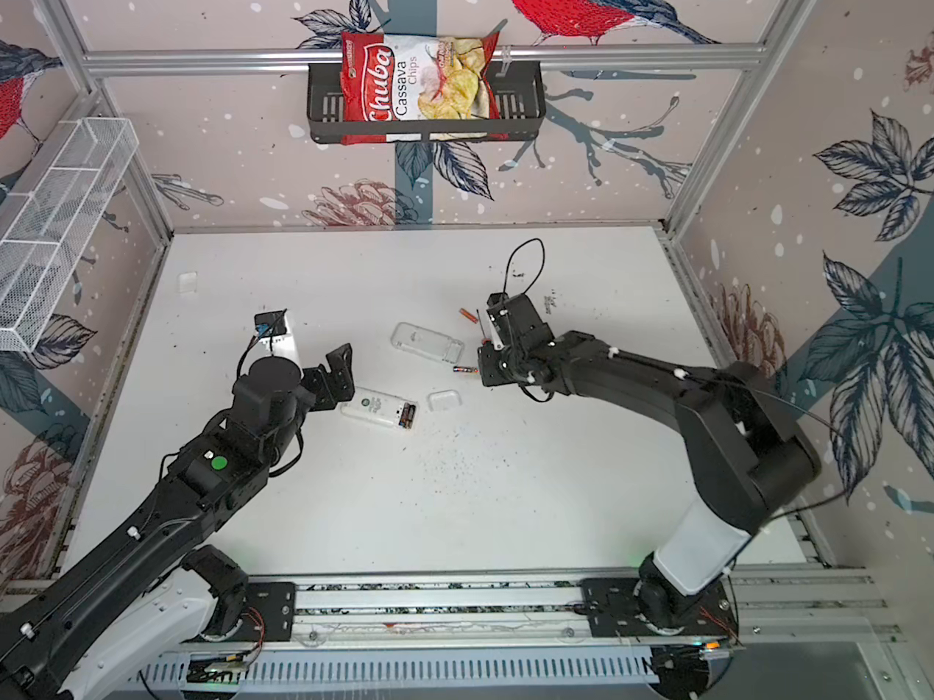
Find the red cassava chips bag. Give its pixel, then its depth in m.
(385, 78), 0.884 m
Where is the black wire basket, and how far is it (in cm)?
(522, 93), 96.8 cm
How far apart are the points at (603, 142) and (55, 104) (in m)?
1.049
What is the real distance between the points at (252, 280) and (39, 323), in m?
0.475
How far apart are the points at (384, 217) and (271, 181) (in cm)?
27.0
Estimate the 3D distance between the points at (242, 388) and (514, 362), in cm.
40.5
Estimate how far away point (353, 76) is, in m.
0.890
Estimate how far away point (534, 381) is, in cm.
69.1
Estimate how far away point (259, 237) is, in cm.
123.5
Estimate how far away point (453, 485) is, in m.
0.862
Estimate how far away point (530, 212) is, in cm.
125.4
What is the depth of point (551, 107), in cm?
106.3
